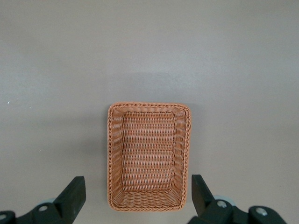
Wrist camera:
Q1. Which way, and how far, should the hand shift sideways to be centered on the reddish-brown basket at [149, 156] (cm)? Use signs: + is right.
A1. 1.2

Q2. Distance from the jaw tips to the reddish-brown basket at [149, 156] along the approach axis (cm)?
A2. 42.2

